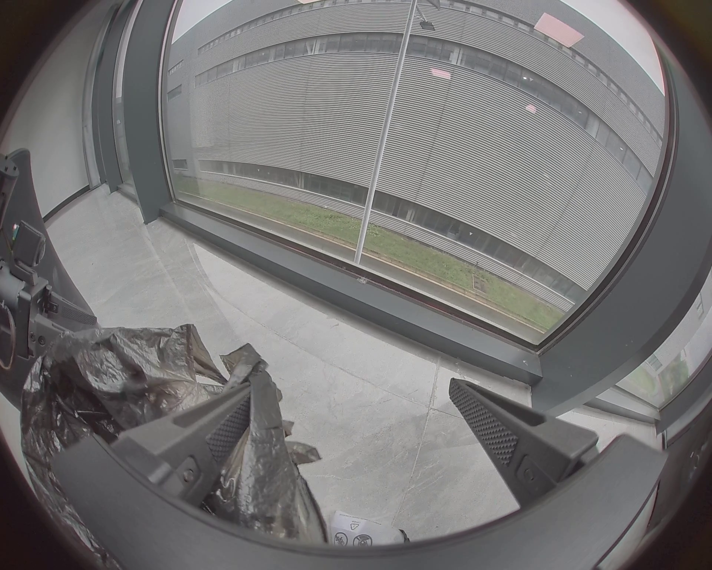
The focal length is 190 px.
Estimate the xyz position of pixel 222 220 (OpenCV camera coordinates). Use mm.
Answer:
(-435, -216, 539)

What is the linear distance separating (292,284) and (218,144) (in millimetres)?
486

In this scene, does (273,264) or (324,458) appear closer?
(324,458)

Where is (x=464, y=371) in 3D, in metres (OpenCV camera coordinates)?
(0.229, 0.178, 0.353)

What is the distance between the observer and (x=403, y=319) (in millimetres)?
371

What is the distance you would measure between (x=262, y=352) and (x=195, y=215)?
590mm

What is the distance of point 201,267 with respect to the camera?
0.437m

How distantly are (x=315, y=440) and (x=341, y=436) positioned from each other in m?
0.040

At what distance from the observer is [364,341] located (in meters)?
0.372

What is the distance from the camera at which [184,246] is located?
485 millimetres

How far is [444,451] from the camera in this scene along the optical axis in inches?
9.37

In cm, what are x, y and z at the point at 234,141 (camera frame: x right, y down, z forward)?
(-33.0, -39.6, 39.6)

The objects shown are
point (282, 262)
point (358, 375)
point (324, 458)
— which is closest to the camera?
point (324, 458)

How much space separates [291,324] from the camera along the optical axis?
14.66 inches

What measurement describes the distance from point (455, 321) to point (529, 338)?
0.710ft

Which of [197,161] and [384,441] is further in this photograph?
[197,161]

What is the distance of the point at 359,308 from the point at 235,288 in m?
0.293

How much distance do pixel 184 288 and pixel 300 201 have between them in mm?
379

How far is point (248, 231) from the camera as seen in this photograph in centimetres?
51.1

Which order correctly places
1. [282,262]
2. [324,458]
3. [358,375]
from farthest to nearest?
1. [282,262]
2. [358,375]
3. [324,458]

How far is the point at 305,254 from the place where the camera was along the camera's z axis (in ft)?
1.526

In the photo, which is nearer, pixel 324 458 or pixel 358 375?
pixel 324 458

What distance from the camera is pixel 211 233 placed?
1.586ft
